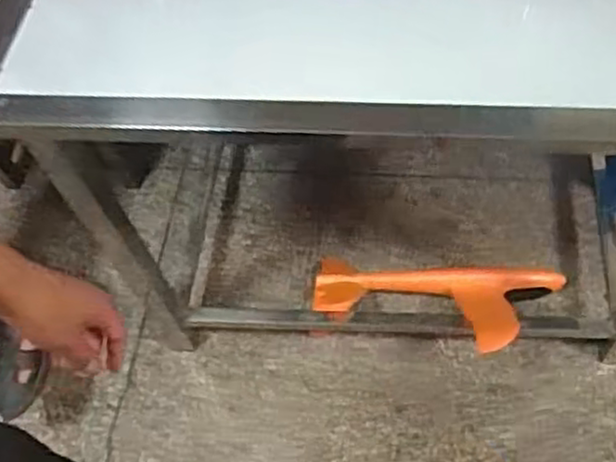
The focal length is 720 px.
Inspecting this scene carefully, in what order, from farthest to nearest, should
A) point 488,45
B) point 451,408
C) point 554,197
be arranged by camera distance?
point 554,197 → point 451,408 → point 488,45

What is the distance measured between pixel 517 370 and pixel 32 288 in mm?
915

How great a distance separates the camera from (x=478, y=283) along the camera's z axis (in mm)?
1287

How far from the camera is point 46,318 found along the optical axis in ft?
1.740

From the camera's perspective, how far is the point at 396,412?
123.2 cm

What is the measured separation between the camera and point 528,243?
137.0 cm

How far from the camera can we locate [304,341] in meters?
1.302

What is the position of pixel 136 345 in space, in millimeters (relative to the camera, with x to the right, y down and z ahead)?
(-293, 197, 1336)

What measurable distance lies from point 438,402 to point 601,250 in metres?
0.443

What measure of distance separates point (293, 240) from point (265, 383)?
286 millimetres

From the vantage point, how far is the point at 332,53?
1.002m

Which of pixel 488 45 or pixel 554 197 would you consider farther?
pixel 554 197

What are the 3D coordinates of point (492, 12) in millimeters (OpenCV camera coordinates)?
(230, -271, 858)

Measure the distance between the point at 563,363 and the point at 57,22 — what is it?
97.1 centimetres

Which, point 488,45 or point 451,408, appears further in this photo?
point 451,408

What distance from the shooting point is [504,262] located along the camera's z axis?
4.393 feet

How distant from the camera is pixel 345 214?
1487mm

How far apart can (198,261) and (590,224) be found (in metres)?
0.763

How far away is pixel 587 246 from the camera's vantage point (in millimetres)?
1362

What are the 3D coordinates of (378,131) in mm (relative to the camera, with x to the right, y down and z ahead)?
(68, -95, 675)

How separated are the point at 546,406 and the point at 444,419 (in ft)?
0.569

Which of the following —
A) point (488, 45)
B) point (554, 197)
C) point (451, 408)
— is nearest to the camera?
point (488, 45)
